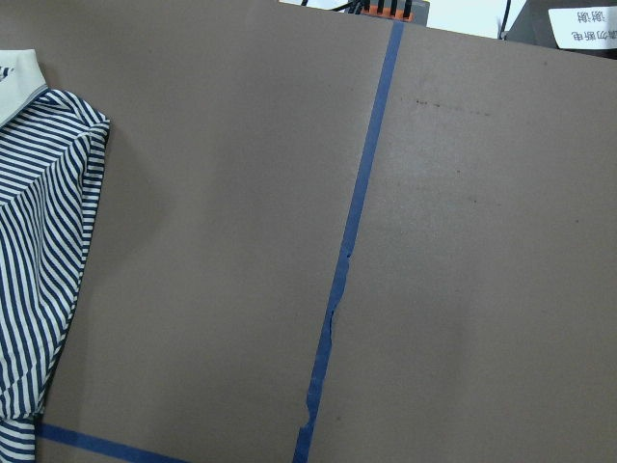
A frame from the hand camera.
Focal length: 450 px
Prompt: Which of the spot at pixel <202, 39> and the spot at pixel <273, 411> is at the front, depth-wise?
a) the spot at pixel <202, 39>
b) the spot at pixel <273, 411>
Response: b

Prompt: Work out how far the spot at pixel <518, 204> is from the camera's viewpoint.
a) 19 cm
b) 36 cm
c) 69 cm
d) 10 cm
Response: b

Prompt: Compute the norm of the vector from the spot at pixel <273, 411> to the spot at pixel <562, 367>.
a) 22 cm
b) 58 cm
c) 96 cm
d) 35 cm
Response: a

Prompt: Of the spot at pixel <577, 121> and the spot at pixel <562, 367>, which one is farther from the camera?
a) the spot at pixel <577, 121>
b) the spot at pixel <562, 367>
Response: a

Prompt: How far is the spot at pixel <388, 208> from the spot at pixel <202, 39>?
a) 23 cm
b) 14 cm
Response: a

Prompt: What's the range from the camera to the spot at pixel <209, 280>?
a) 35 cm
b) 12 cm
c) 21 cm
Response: a

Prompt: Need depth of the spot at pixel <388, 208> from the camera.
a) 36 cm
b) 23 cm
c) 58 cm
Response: a

